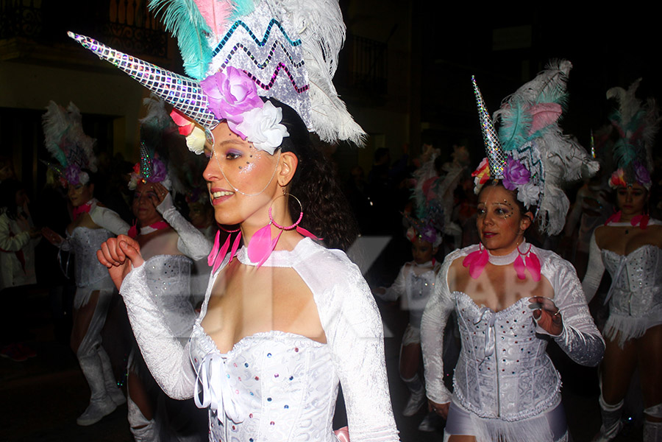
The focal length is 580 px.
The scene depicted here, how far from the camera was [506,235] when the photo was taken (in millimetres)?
3285

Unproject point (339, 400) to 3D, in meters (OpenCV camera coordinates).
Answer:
(0.06, 1.17, 3.83)

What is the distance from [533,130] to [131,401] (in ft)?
11.1

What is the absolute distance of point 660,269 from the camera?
16.0ft

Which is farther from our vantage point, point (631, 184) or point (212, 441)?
point (631, 184)

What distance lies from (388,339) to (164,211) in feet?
13.1

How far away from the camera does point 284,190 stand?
2.05m

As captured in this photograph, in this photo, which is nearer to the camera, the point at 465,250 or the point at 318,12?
the point at 318,12

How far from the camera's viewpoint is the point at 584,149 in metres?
3.48

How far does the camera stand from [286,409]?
1.82 metres

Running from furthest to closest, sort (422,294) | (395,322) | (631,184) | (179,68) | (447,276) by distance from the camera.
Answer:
1. (179,68)
2. (395,322)
3. (422,294)
4. (631,184)
5. (447,276)

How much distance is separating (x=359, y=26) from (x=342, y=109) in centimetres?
1568

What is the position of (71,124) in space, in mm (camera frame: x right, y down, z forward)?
(-2564, -957, 5781)

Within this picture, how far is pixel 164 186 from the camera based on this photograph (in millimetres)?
4914

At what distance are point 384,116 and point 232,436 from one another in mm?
16230

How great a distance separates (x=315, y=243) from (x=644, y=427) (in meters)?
3.87

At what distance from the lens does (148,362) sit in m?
2.11

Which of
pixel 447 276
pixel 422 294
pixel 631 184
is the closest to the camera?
pixel 447 276

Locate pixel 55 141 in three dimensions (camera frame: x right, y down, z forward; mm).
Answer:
(-2680, -776, 5688)

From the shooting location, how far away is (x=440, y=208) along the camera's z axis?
259 inches

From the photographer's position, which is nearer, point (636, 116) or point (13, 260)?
point (636, 116)

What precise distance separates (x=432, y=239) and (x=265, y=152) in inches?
168

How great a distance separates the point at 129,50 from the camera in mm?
11688
